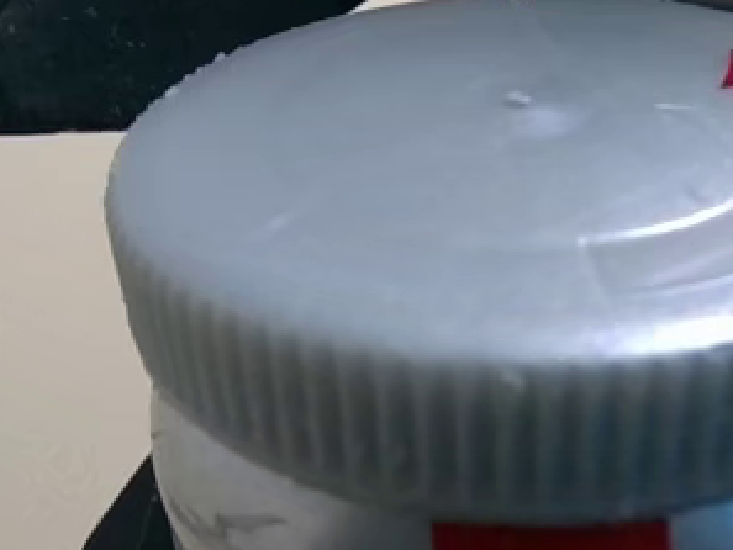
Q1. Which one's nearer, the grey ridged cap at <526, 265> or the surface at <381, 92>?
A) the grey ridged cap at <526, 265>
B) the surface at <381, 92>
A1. A

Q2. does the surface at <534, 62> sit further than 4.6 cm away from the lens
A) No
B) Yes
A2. B

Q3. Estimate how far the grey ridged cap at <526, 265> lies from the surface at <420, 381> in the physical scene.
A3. 1.0 cm.

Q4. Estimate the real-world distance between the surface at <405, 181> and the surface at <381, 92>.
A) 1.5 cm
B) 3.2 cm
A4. A

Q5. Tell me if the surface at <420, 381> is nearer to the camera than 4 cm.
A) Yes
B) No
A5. B

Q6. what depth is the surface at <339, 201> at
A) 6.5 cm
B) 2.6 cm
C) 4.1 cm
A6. A

